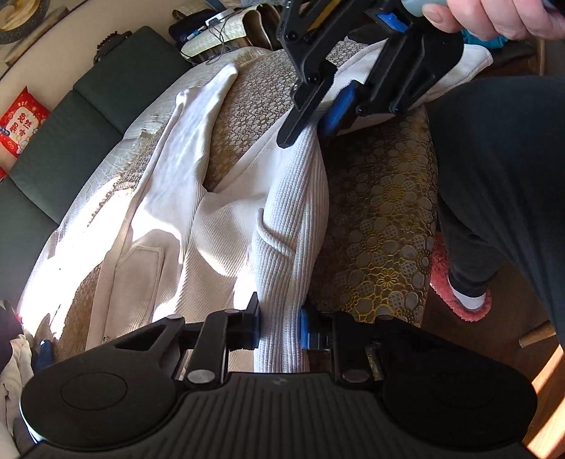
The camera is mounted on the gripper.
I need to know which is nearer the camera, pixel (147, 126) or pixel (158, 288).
pixel (158, 288)
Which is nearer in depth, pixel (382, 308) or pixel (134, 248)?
pixel (382, 308)
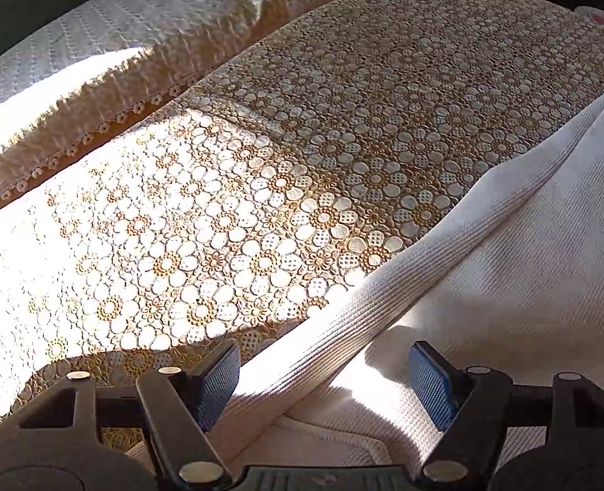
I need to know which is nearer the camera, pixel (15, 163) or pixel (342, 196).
pixel (342, 196)
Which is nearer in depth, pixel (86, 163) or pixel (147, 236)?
pixel (147, 236)
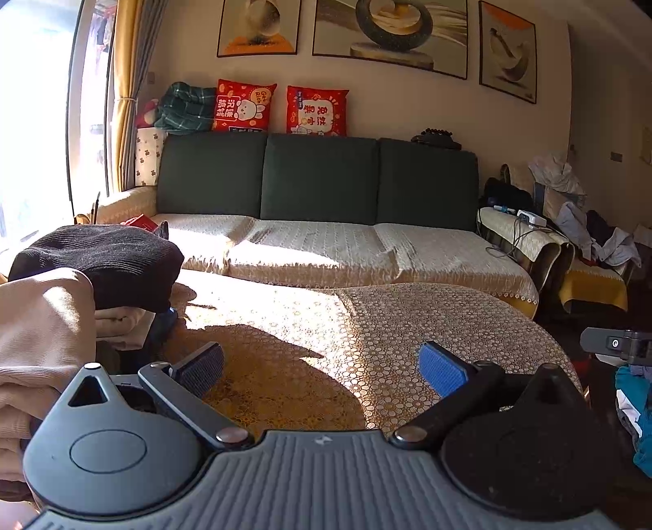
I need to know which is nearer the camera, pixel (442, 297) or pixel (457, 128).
pixel (442, 297)
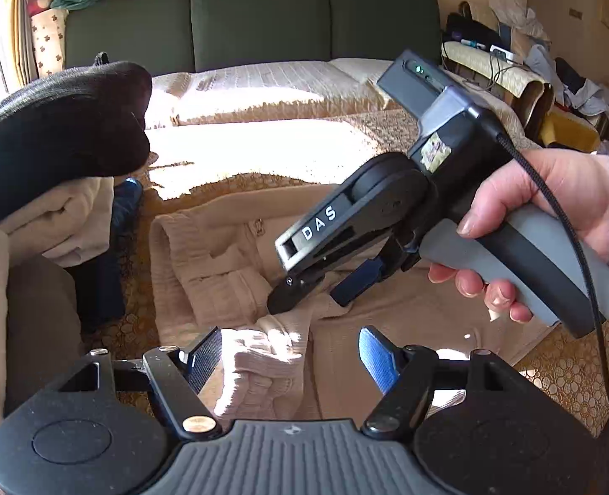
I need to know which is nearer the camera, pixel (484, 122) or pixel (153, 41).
pixel (484, 122)
